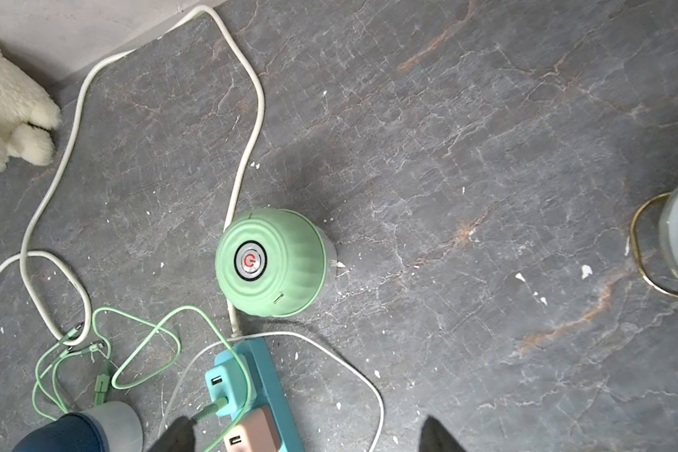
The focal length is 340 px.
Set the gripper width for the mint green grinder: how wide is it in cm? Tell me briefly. The mint green grinder: about 8.7 cm.
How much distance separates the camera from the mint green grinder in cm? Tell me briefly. About 25.7 cm from the camera.
